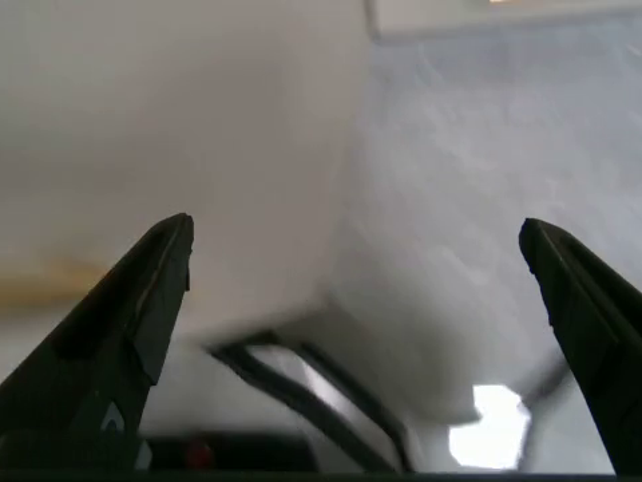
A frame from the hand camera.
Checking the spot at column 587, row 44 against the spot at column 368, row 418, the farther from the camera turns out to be the spot at column 587, row 44.
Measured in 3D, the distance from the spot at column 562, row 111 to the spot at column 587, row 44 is 115 mm.
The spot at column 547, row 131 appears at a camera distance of 685 mm.
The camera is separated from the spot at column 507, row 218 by 686 mm.
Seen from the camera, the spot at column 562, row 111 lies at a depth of 683 mm.
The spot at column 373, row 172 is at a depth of 723 mm.
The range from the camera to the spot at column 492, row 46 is 703 mm.
